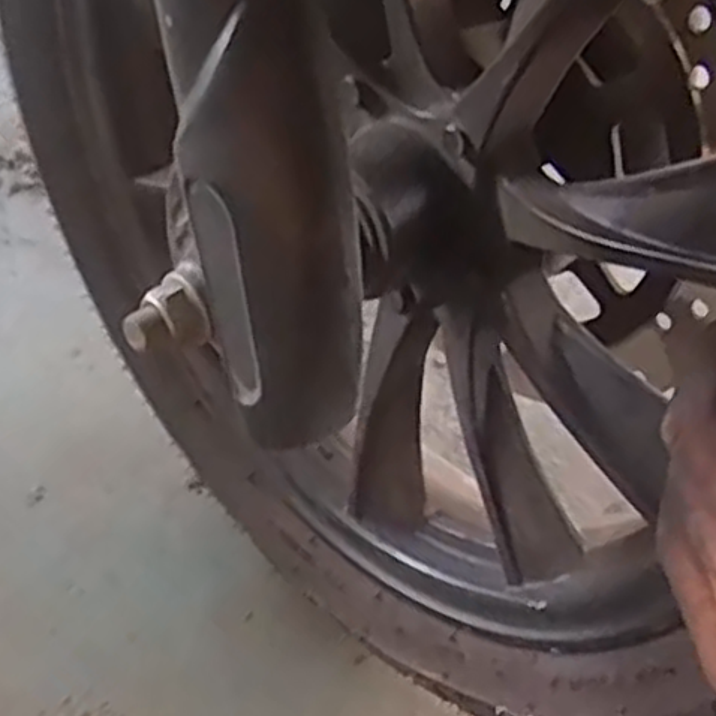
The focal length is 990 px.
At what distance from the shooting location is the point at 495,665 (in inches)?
14.52

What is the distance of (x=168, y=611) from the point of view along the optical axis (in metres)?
0.500

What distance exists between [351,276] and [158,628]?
0.299m

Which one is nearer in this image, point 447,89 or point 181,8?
point 181,8

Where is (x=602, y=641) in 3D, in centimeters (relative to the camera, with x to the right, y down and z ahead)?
(8.3, 9.6, 32.4)

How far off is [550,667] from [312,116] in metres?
0.214

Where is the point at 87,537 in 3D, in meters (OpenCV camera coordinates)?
(-0.143, 0.095, 0.520)

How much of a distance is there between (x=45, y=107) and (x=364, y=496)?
0.702 feet

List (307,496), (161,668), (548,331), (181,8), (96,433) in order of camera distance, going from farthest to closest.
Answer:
(96,433)
(161,668)
(307,496)
(548,331)
(181,8)

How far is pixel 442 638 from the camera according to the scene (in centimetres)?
39.3

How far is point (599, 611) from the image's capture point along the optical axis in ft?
1.072

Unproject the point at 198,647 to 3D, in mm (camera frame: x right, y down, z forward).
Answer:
(-81, 147, 492)

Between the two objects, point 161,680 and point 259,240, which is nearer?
point 259,240

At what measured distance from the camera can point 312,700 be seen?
18.88 inches

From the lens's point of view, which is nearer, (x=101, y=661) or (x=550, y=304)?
(x=550, y=304)

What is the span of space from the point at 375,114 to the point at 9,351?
328 mm

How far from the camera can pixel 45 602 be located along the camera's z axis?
0.501 meters

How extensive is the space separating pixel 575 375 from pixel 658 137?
0.269ft

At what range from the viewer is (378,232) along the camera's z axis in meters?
0.320

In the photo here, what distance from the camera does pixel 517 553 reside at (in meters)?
0.363

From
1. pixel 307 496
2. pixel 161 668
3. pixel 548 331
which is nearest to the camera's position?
pixel 548 331

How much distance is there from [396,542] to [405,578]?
0.052ft

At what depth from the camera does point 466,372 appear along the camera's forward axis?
1.174ft
